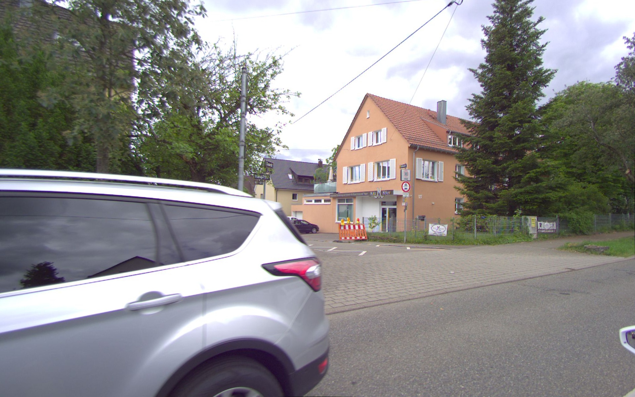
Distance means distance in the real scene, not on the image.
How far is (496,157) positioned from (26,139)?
73.4ft

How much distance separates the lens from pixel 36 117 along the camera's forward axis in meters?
6.92

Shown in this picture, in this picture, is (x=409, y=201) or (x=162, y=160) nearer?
(x=162, y=160)

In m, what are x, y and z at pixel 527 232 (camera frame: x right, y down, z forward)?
(10.41, 1.53, 16.33)

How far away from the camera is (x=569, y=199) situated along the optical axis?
929 inches

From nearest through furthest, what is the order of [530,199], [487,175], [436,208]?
[530,199], [487,175], [436,208]

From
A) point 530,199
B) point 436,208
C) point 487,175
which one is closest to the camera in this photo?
point 530,199

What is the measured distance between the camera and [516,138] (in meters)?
19.6

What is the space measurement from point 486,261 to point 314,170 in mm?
39476

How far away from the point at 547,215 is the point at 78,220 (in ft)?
71.7

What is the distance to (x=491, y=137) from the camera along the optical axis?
19606mm

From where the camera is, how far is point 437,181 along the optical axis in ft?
90.7

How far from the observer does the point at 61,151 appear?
7.63 meters

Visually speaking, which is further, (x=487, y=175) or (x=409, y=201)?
(x=409, y=201)

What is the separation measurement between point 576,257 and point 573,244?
309 centimetres

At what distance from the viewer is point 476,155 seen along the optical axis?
19780 mm

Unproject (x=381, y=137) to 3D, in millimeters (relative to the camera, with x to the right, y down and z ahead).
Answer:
(5309, -5272, 27983)

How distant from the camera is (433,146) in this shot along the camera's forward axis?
2669 cm

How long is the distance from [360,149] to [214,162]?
21908mm

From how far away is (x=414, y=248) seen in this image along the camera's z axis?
1220 cm

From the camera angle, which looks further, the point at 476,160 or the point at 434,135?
the point at 434,135

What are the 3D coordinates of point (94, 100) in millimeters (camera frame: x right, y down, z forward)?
(-2784, -1198, 4025)

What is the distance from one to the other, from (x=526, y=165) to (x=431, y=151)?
8.66 meters
